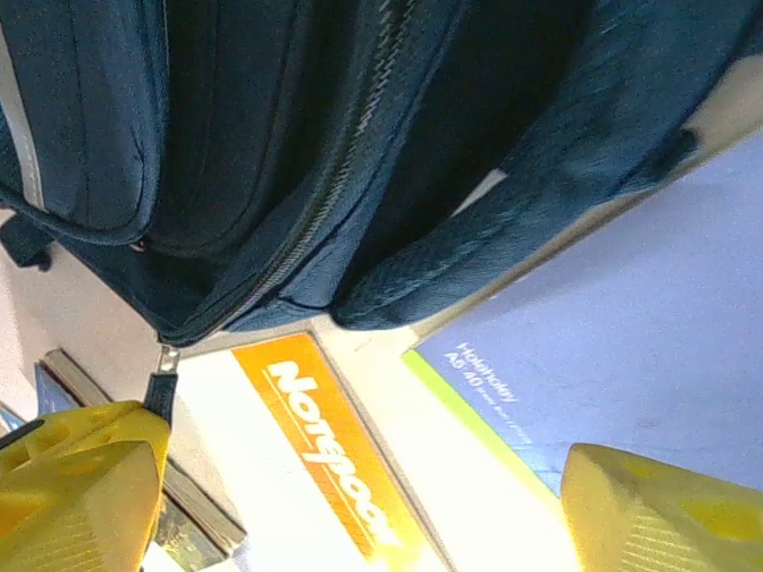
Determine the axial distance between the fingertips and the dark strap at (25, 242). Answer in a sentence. Along where the gripper points, the separation between its tips and the dark strap at (25, 242) is 210 mm.
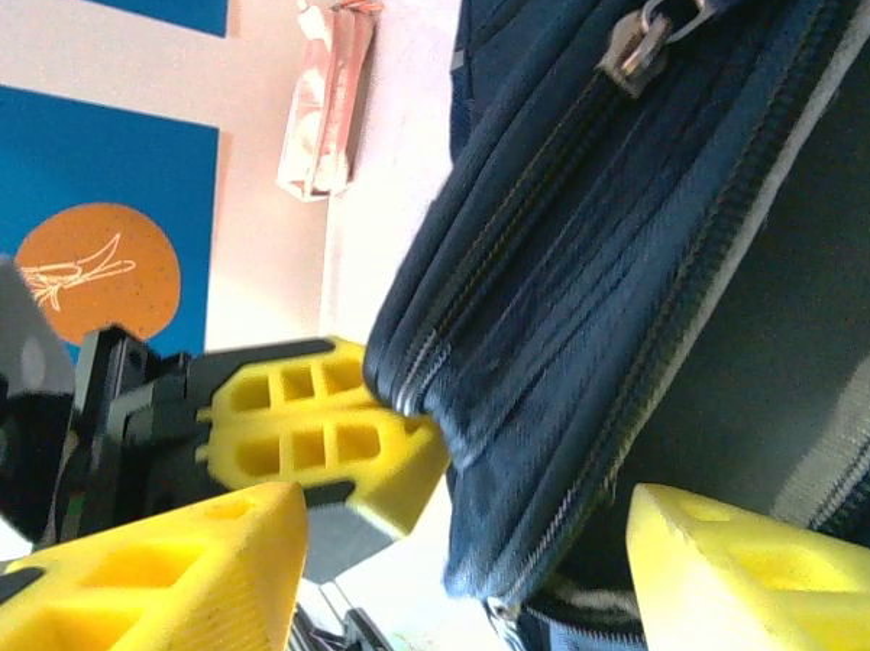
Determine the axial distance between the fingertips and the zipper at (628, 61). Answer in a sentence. Along where the gripper points, the separation between its tips and the zipper at (628, 61) is 12 mm.
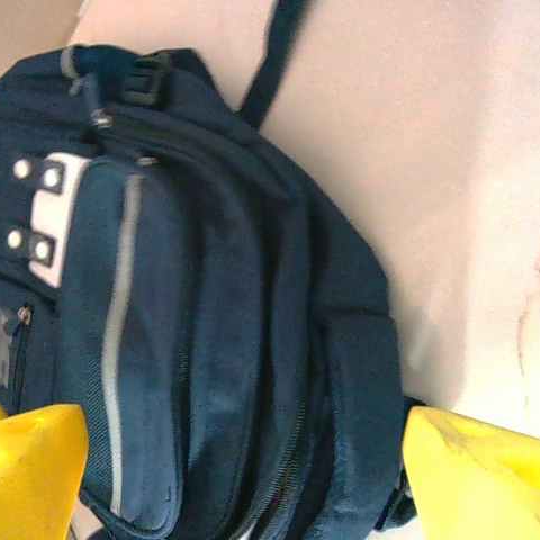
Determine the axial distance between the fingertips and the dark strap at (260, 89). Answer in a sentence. Along where the gripper points, the separation between its tips and the dark strap at (260, 89) is 248 mm.
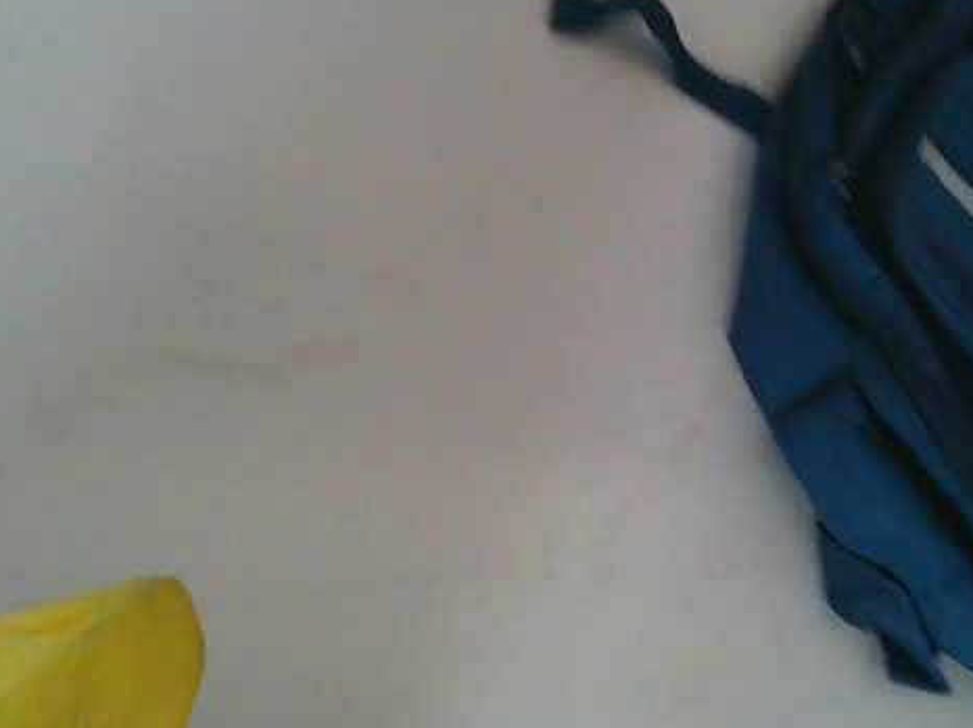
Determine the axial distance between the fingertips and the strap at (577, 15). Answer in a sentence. Along where the gripper points, the separation between its tips and the strap at (577, 15) is 314 mm.
